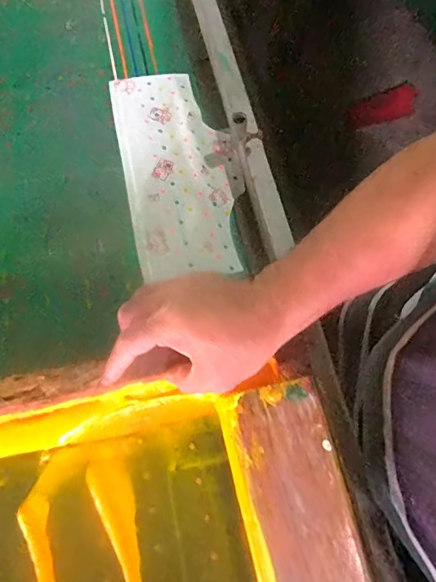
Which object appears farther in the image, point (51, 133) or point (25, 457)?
point (51, 133)

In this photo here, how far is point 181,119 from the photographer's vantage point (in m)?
0.617

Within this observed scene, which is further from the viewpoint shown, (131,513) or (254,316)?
(131,513)

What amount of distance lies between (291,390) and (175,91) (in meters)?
0.460

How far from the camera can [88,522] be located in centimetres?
45.1

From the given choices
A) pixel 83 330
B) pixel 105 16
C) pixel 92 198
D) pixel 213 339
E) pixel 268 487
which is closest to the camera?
pixel 213 339

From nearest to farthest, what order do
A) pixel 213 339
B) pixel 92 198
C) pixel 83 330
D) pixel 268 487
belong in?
pixel 213 339
pixel 268 487
pixel 83 330
pixel 92 198

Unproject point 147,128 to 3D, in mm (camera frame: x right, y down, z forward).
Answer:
(-101, -231, 615)

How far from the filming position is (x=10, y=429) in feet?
1.487

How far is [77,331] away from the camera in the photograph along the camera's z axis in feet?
1.719

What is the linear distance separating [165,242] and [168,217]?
0.034 m

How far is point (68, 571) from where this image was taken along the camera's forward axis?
44.2cm

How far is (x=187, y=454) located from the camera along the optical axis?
459 millimetres

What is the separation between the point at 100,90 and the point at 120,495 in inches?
20.43

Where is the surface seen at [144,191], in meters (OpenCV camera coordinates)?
(-0.098, -0.132, 0.585)

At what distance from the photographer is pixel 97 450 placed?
459 millimetres

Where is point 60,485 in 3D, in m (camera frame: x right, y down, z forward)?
(-0.149, 0.177, 0.453)

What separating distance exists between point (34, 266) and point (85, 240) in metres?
0.068

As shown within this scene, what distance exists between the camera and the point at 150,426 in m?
0.461

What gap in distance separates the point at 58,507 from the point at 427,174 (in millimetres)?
434

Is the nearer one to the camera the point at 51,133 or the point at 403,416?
the point at 403,416

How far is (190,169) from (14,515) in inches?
16.69

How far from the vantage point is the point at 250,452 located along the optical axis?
0.430 meters
